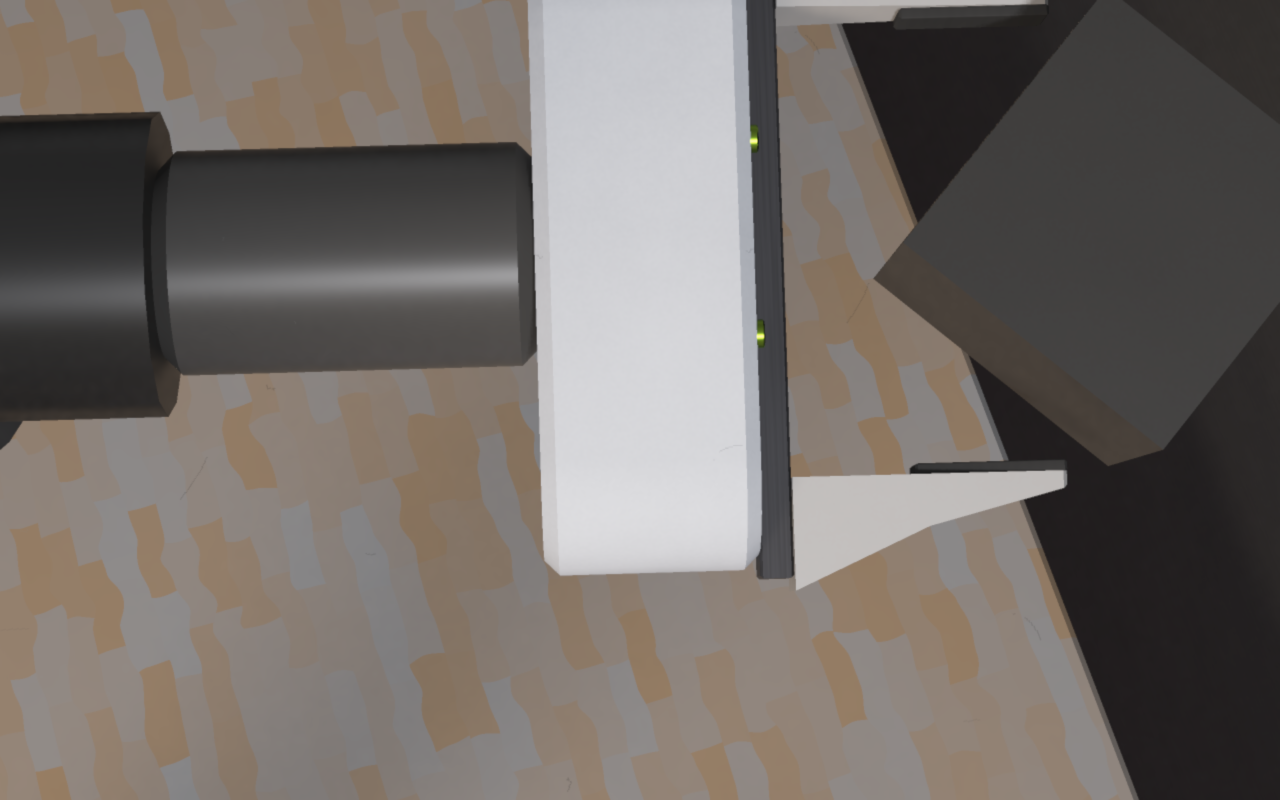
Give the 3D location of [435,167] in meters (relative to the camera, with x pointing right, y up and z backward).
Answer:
(-0.036, 0.041, -0.544)

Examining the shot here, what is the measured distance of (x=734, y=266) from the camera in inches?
21.06

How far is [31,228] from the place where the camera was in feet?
1.737

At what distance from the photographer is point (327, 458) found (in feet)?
3.093

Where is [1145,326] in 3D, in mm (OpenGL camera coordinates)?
(86, 12, -530)

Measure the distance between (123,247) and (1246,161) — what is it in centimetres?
19.2

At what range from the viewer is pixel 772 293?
1.808 ft

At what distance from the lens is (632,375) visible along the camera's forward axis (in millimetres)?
533

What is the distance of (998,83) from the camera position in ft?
3.806

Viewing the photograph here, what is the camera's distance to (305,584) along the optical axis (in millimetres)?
925

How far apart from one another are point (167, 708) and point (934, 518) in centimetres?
41.2

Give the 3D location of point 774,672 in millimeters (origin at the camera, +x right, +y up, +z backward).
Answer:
(39, -80, -914)

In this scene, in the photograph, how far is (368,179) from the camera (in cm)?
54.2

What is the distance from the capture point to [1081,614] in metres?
1.243

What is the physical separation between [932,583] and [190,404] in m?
0.231

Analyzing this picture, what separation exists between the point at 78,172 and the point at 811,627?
42.7 cm

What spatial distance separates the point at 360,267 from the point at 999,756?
416 mm
